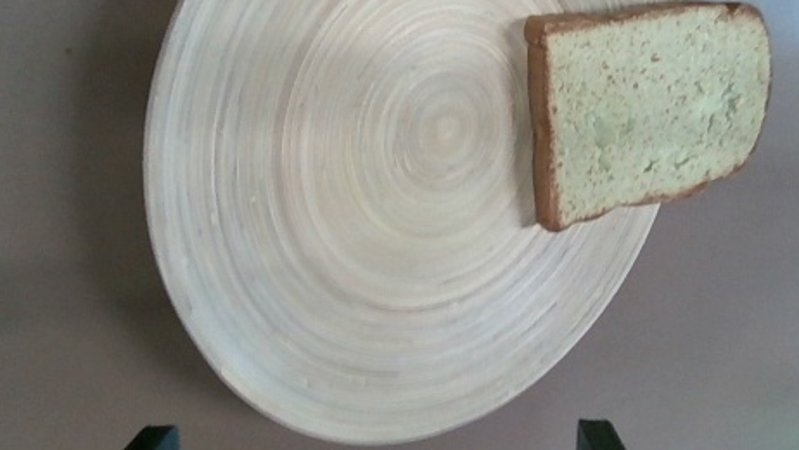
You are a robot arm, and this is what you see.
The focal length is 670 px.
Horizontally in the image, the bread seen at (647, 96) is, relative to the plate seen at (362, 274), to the right.
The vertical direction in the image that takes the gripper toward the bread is up.
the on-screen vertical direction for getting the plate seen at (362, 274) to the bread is up
